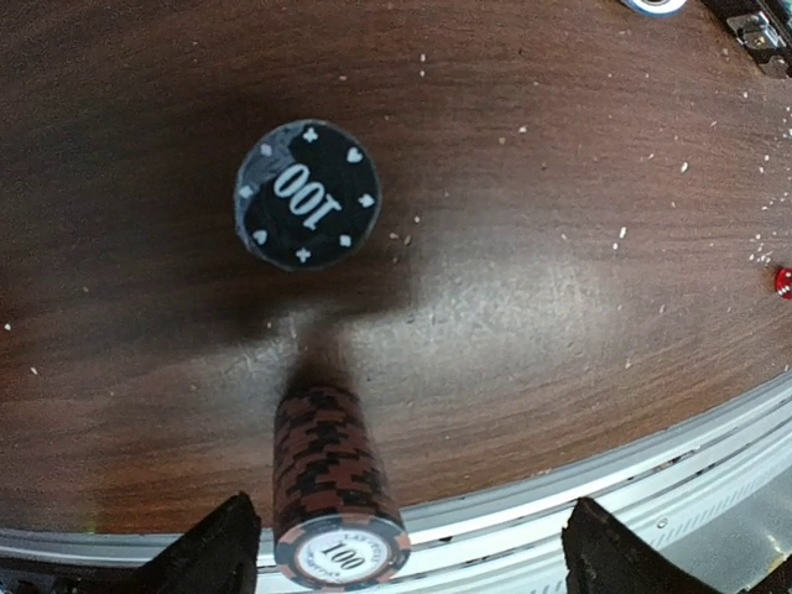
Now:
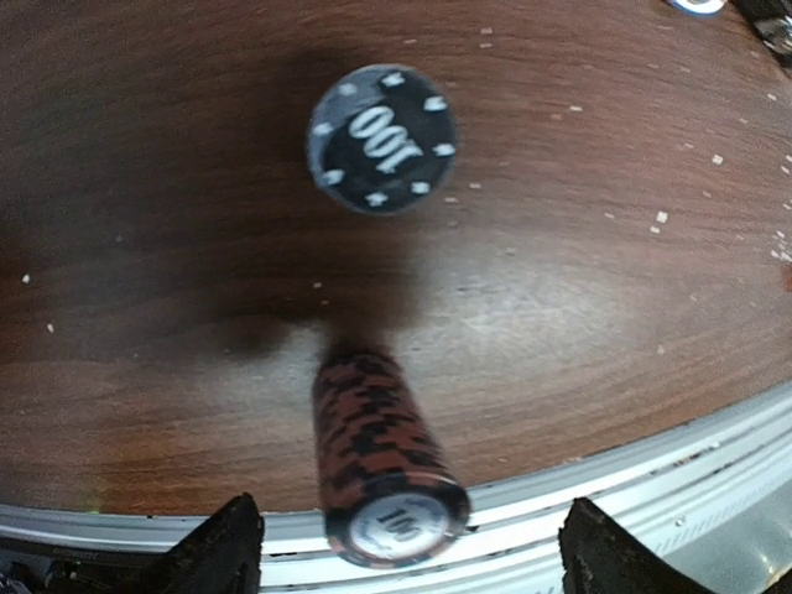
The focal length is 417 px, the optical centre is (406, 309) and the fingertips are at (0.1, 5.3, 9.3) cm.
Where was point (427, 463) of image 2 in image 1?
[362, 503]
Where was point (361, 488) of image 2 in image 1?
[302, 525]
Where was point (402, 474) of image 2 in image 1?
[336, 515]
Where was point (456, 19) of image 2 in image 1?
[390, 48]
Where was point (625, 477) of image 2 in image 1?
[601, 485]
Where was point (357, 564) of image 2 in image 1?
[309, 587]
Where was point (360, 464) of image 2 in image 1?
[301, 503]
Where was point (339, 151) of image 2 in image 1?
[263, 211]
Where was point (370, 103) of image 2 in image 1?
[286, 163]
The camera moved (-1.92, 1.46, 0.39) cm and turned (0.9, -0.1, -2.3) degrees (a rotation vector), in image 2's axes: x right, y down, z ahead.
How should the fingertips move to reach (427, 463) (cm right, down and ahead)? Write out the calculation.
Match in image 1: (362, 503)
Lens distortion: too large to triangulate
Depth by eye ~ 9.9 cm
Right of the camera ~ 0.5 cm
Down from the camera ~ 3.9 cm
Offset = (right, down, depth) - fingertips = (0.5, 3.9, 9.9) - (0.1, 5.3, 9.3) = (0.4, -1.4, 0.6) cm
Between the fingers? maybe
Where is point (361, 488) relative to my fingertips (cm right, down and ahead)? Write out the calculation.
Match in image 1: (302, 525)
Lens distortion: too large to triangulate
Depth by eye ~ 9.4 cm
Right of the camera ~ -1.1 cm
Down from the camera ~ 4.3 cm
Offset = (right, down, depth) - fingertips = (-1.1, 4.3, 9.4) - (0.1, 5.3, 9.3) = (-1.2, -1.0, 0.1) cm
Between the fingers? yes
